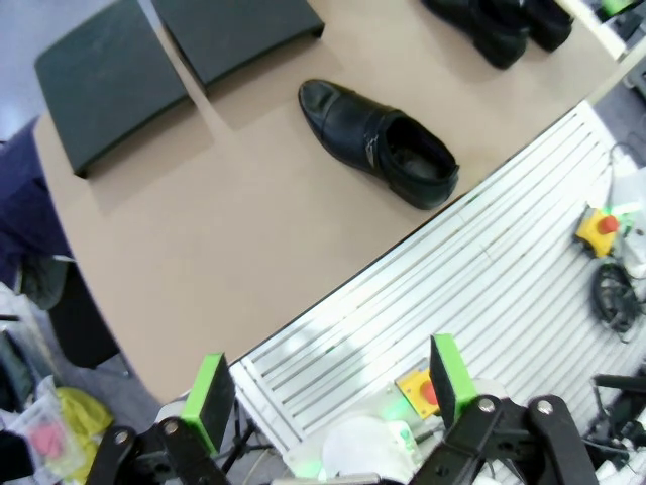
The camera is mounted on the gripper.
I want to know how far point 528,314 is from the camera. -> ~64.4 cm
Estimate the distance from the camera to point 459,342. -> ~63.3 cm
Depth reading at point 339,455? -> ~50.7 cm
